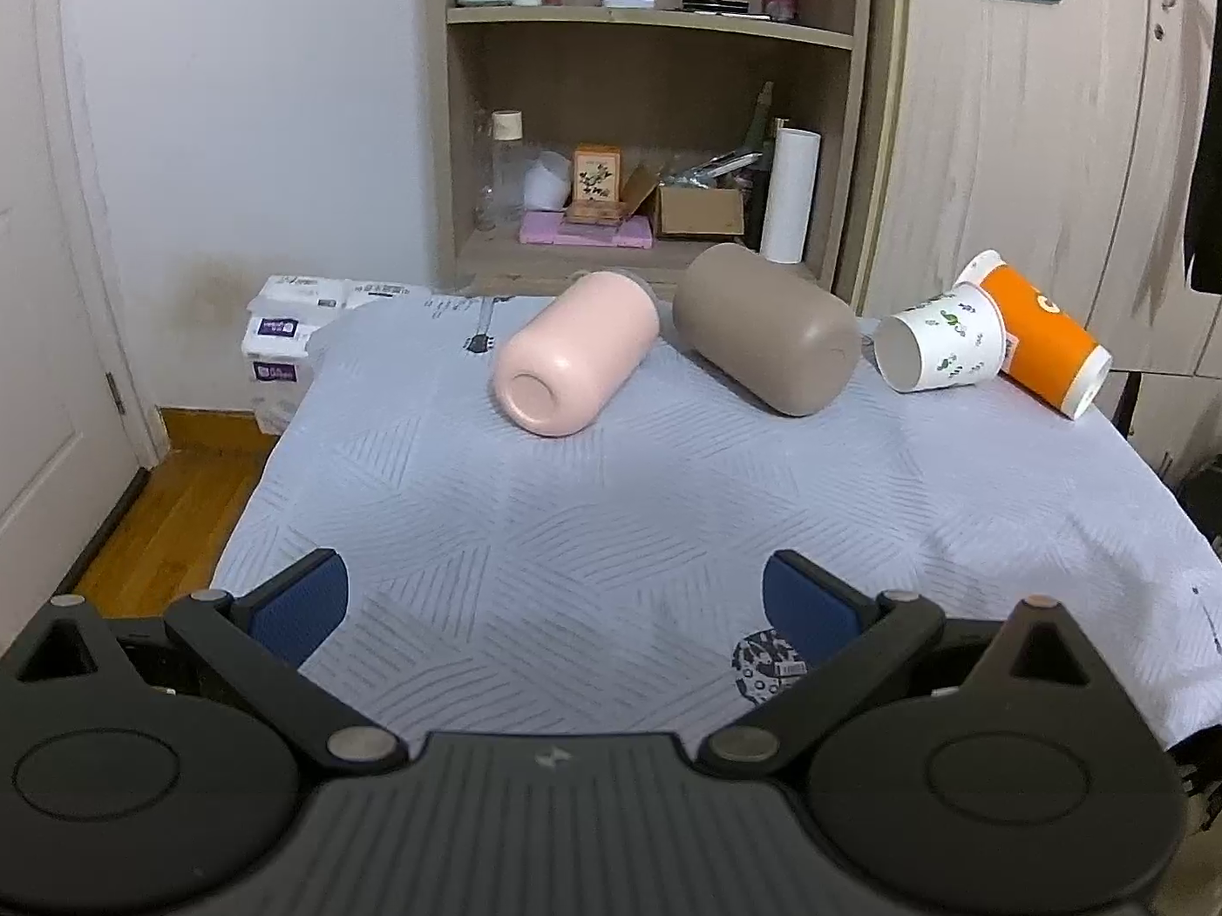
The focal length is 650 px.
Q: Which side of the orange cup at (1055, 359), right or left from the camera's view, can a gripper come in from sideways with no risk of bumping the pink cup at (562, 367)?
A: right
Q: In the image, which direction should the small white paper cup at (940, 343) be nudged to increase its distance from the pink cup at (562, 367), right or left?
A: right
